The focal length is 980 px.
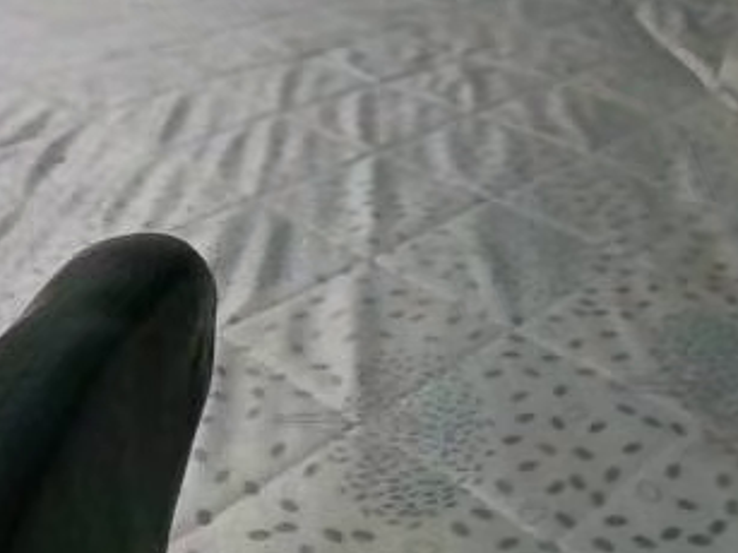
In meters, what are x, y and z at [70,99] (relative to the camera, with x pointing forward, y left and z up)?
(0.754, 0.221, 0.133)

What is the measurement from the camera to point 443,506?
38.2 cm

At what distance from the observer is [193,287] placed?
0.316 ft

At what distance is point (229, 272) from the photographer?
53.4 centimetres

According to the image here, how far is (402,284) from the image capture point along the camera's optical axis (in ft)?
1.699

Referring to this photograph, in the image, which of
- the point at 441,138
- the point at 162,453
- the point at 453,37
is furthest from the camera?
the point at 453,37

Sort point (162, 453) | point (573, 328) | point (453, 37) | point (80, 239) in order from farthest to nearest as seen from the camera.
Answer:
point (453, 37) → point (80, 239) → point (573, 328) → point (162, 453)

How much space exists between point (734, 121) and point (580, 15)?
10.02 inches

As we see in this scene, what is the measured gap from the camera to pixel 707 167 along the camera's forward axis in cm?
62.7

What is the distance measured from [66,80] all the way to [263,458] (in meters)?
0.482

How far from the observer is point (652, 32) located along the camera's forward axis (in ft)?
2.792

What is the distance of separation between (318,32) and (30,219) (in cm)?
36.2

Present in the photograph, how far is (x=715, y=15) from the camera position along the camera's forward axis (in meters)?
0.882

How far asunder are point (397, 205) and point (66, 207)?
198 mm

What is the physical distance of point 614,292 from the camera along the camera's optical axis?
1.651 ft

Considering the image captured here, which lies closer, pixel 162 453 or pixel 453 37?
pixel 162 453

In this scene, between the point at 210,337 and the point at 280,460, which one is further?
the point at 280,460

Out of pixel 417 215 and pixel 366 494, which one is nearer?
pixel 366 494

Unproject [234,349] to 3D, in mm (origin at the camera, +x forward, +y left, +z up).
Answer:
(476, 63, -34)

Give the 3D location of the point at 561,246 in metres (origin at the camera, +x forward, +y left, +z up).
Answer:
(0.546, -0.109, 0.017)

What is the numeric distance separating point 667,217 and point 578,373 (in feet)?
0.555

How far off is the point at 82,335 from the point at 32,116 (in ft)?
2.288

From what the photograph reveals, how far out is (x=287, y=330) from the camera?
1.600 ft
